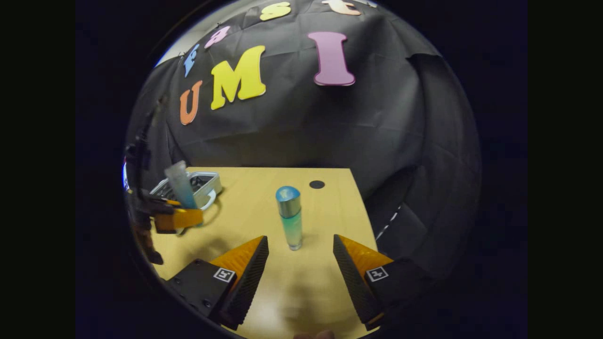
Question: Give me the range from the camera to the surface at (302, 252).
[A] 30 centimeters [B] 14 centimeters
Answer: A

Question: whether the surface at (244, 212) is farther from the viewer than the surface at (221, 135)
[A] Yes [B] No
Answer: B

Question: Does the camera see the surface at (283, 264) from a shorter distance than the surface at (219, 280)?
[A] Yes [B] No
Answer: B

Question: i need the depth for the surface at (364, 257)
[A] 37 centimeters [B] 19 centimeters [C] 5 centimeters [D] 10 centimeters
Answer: D

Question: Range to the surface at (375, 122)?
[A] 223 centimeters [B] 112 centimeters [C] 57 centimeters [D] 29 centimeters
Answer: C

